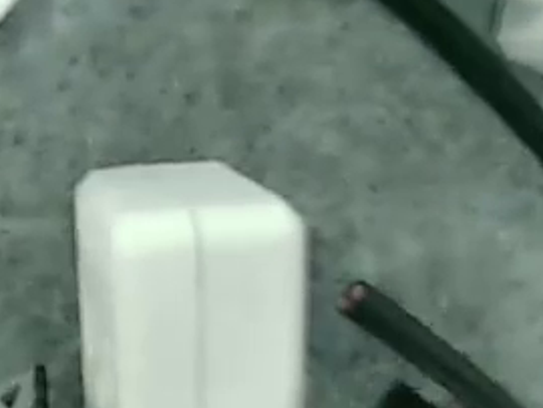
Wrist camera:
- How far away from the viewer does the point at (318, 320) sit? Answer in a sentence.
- Relative to the camera, the point at (318, 320) sits at a depth of 12.5 cm.
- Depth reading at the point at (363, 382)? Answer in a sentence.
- The camera is separated from the point at (363, 382) by 12.9 cm.
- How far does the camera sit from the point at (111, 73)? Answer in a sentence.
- Measured from the camera, the point at (111, 73) is 10.8 cm away.
